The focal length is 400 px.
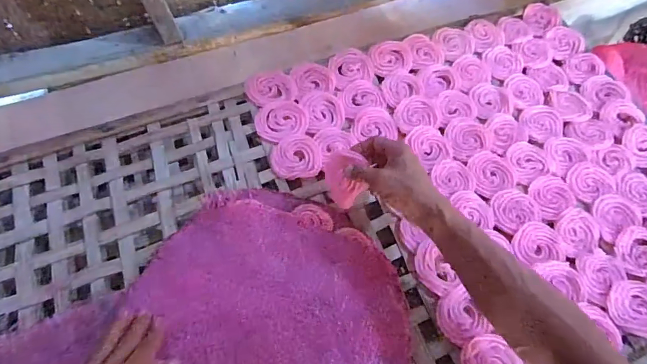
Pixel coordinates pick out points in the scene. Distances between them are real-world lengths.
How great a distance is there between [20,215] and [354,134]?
0.471 meters

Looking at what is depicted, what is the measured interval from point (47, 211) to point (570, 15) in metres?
1.487

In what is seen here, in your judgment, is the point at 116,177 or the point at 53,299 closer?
the point at 53,299

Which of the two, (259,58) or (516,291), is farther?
(259,58)

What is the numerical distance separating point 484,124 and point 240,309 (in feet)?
1.528

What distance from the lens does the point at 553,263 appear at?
543mm

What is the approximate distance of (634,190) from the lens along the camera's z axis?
1.930ft

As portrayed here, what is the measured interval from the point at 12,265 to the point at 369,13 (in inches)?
28.07

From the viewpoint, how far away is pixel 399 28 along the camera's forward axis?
78.0cm

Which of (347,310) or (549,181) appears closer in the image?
(347,310)

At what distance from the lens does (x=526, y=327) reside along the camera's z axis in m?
0.392

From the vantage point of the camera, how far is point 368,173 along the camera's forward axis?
472mm

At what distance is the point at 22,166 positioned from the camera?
0.583m

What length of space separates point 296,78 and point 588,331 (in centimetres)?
51.2

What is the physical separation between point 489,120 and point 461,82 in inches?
3.25

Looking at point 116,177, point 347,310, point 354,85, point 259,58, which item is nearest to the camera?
point 347,310

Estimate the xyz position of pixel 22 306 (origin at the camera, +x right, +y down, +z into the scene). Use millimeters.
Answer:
(-362, 150, 499)

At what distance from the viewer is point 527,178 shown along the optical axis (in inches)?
23.75

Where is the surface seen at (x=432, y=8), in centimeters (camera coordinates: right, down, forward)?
(22.0, -35.0, 80.5)

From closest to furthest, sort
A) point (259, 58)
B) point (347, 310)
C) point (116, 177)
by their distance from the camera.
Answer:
point (347, 310) → point (116, 177) → point (259, 58)

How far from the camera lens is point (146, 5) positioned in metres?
0.724

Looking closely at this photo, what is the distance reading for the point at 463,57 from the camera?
70.1 centimetres

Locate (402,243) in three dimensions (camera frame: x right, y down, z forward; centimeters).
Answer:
(10.8, 8.4, 54.6)
